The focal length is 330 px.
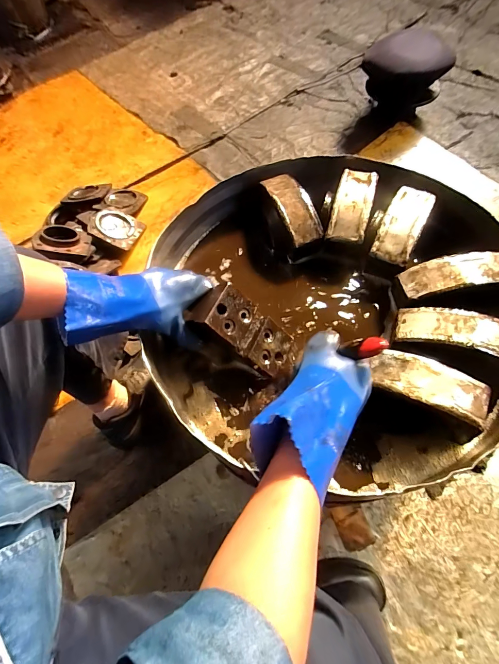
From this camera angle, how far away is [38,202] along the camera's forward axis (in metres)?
1.264

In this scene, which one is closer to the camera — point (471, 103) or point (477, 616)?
point (477, 616)

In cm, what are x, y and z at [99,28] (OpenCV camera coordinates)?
(-81.0, -164.1, 180.2)

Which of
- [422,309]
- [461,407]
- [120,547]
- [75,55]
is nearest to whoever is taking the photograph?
[461,407]

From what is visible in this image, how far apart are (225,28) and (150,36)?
377 mm

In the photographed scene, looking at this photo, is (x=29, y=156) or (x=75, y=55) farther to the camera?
(x=75, y=55)

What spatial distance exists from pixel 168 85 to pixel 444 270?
1.518 m

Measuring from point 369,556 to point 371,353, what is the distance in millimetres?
479

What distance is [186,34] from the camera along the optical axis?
169.1 cm

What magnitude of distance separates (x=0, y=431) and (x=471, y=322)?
0.608 meters

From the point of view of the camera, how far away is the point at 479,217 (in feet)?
1.740

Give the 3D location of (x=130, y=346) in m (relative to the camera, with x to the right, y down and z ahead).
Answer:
(-0.300, 0.036, 0.845)

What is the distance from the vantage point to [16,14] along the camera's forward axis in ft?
5.660

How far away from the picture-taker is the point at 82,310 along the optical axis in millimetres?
374

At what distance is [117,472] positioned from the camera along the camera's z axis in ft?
2.397

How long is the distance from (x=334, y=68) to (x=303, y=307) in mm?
1417

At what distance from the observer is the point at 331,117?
1270 millimetres

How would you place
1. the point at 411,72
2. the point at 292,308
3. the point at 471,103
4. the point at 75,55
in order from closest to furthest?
the point at 292,308
the point at 411,72
the point at 471,103
the point at 75,55

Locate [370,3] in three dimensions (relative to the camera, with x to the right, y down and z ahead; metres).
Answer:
(0.608, -1.645, 1.674)

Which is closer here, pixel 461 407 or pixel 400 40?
pixel 461 407

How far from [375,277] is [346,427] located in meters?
0.330

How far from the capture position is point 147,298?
1.409ft

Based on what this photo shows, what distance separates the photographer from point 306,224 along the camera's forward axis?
21.83 inches
